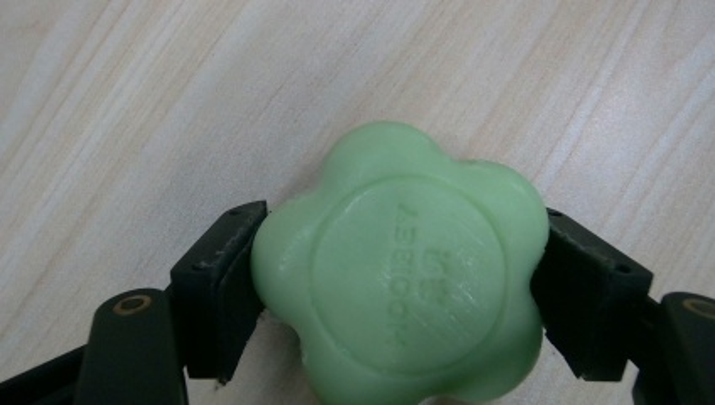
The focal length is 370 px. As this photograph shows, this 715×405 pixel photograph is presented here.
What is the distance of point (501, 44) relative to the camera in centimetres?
11.1

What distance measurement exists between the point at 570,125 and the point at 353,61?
68 mm

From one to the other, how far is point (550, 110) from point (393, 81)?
0.157ft

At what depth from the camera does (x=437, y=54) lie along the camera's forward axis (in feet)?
0.363

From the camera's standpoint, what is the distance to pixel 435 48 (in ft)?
0.364

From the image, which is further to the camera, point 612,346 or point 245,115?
point 245,115

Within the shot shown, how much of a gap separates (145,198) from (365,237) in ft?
0.266

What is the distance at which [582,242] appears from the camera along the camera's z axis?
74 mm

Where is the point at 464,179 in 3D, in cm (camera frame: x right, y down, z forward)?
(1.9, -0.4, 6.3)

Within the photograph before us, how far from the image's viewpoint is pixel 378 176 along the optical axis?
0.062m

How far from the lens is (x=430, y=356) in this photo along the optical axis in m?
0.063

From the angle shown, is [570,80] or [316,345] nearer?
[316,345]

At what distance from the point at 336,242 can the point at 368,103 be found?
0.061m

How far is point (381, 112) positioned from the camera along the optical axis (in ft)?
0.360

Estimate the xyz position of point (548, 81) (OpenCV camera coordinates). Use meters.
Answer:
(0.058, -0.036, 0.109)

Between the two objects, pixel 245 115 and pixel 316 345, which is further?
pixel 245 115

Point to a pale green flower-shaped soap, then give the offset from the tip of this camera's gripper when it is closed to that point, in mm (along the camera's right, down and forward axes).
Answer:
(400, 272), offset (-3, 5, -53)

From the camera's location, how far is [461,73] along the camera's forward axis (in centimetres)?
11.0
